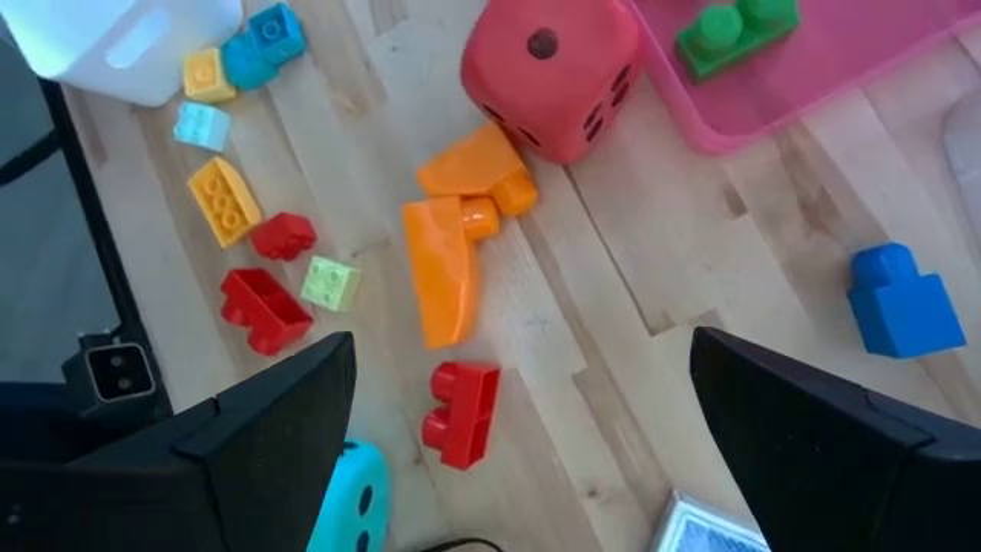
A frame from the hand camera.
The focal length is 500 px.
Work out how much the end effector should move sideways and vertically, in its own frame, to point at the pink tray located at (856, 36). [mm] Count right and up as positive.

(210, 86)

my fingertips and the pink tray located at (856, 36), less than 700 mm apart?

Yes

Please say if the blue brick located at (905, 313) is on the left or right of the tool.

right

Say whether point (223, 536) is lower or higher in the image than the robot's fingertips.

Lower

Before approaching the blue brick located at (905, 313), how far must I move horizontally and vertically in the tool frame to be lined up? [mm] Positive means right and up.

(206, -53)

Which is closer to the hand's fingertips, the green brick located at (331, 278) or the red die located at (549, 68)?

red die

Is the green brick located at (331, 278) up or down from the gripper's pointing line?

down

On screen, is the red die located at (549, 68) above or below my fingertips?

Above

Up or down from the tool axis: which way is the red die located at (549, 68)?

up

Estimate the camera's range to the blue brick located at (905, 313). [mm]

257

